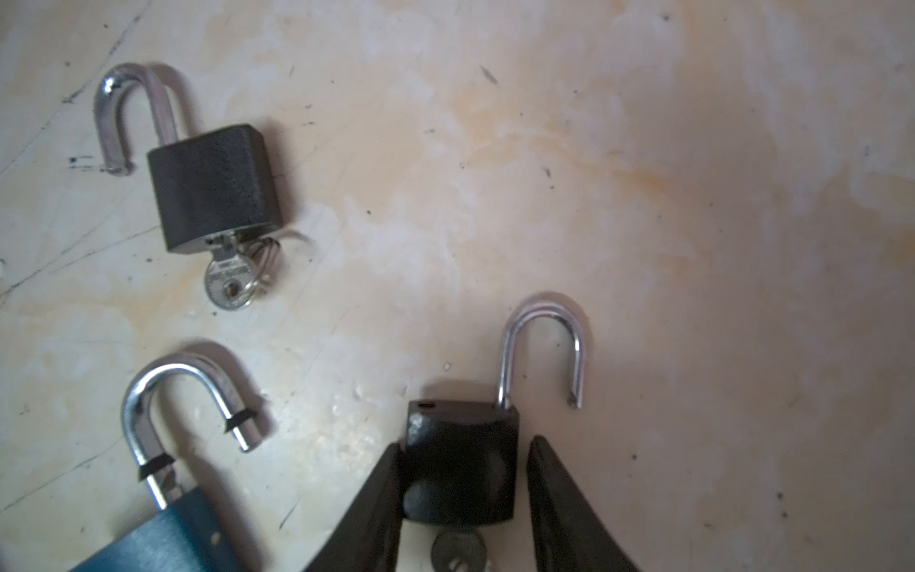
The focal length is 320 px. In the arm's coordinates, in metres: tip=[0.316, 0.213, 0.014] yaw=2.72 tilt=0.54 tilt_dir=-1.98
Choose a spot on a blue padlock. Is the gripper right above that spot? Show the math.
Blue padlock: pixel (179, 541)
Going straight down, the gripper lands at: (459, 462)
Gap right in the image ≈ -0.078 m
Gap up in the image ≈ -0.017 m
Image right, in the arm's axes = (cos(yaw), sin(yaw)) = (cos(2.72), sin(2.72)) = (-0.912, 0.409)
Image up, in the arm's axes = (-sin(yaw), cos(yaw)) = (-0.409, -0.912)
Move = gap right × image right + gap up × image up = -0.078 × (-0.912, 0.409) + (-0.017) × (-0.409, -0.912) = (0.078, -0.016) m
Target = tip + move = (0.316, 0.213) + (0.078, -0.016) = (0.394, 0.197) m
Length of the move = √(0.078² + (-0.016)²) = 0.080 m
Lined up (within 0.02 m)? 0.080 ≥ 0.02, so no
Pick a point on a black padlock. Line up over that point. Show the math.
Black padlock: pixel (217, 205)
Going straight down, the gripper lands at: (459, 462)
Gap right in the image ≈ -0.067 m
Gap up in the image ≈ 0.070 m
Image right, in the arm's axes = (cos(yaw), sin(yaw)) = (cos(2.72), sin(2.72)) = (-0.912, 0.409)
Image up, in the arm's axes = (-sin(yaw), cos(yaw)) = (-0.409, -0.912)
Move = gap right × image right + gap up × image up = -0.067 × (-0.912, 0.409) + 0.070 × (-0.409, -0.912) = (0.032, -0.091) m
Target = tip + move = (0.316, 0.213) + (0.032, -0.091) = (0.348, 0.122) m
Length of the move = √(0.032² + (-0.091)²) = 0.096 m
Lined up before the move (within 0.02 m)? 0.096 ≥ 0.02, so no
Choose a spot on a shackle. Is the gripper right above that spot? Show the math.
Shackle: pixel (141, 437)
Going straight down, the gripper lands at: (459, 462)
Gap right in the image ≈ -0.093 m
Gap up in the image ≈ 0.008 m
Image right, in the arm's axes = (cos(yaw), sin(yaw)) = (cos(2.72), sin(2.72)) = (-0.912, 0.409)
Image up, in the arm's axes = (-sin(yaw), cos(yaw)) = (-0.409, -0.912)
Move = gap right × image right + gap up × image up = -0.093 × (-0.912, 0.409) + 0.008 × (-0.409, -0.912) = (0.082, -0.045) m
Target = tip + move = (0.316, 0.213) + (0.082, -0.045) = (0.398, 0.168) m
Length of the move = √(0.082² + (-0.045)²) = 0.094 m
Lined up (within 0.02 m)? 0.094 ≥ 0.02, so no
